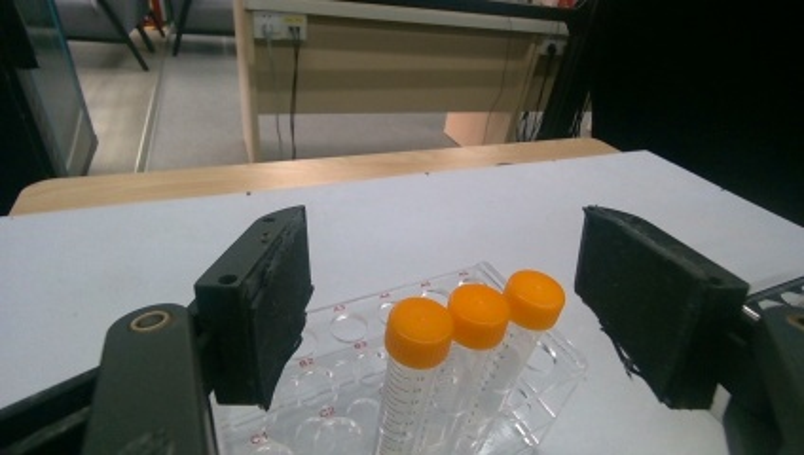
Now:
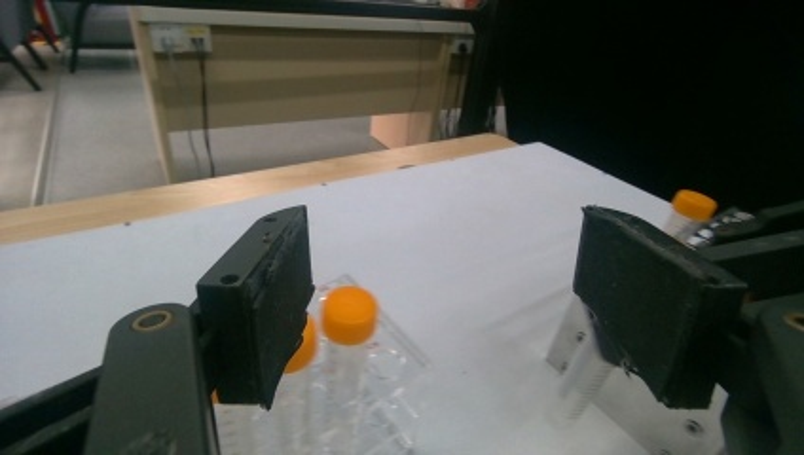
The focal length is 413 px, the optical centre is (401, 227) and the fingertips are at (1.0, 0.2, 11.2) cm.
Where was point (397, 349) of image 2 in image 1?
[549, 345]
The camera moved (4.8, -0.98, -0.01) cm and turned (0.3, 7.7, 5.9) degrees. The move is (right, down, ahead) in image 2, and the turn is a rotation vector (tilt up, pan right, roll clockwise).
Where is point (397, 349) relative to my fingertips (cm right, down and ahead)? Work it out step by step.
Match in image 1: (549, 345)
Lens distortion: small
Without the rotation = (549, 345) rotated by (-0.3, -7.7, -5.9) degrees = (500, 330)
Parallax in x = 500 − 397 = 103 px
Pixels from centre = 500 − 401 = 99 px
Depth = (focal length × move right − pixels from centre × move ahead) ÷ parallax = (413 × 4.8 − 99 × (-0.01)) ÷ 103 = (1982.4 − (-0.99)) ÷ 103 = 1983.39 ÷ 103 = 19.3 cm
Right of the camera = (x − centre x) × depth ÷ focal length = (397 − 401) × 19.3 ÷ 413 = -0.2 cm
Down from the camera = (y − centre y) × depth ÷ focal length = (349 − 227) × 19.3 ÷ 413 = 5.7 cm
From the fingertips = (right, down, depth) − fingertips = (-0.2, 5.7, 19.3) − (1.0, 0.2, 11.2) = (-1.2, 5.5, 8.1) cm
Between the fingers? no
